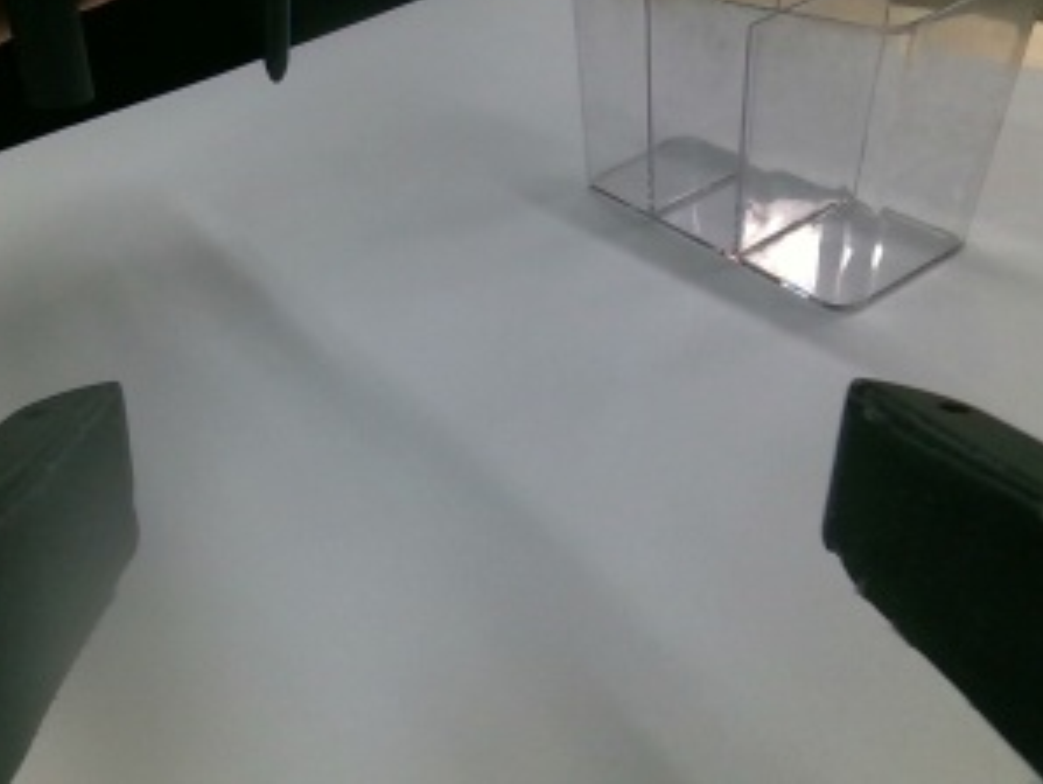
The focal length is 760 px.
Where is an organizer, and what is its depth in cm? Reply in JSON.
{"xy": [803, 68], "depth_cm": 19.9}
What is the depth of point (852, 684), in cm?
14.9
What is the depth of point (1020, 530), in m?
0.061
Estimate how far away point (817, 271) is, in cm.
22.8
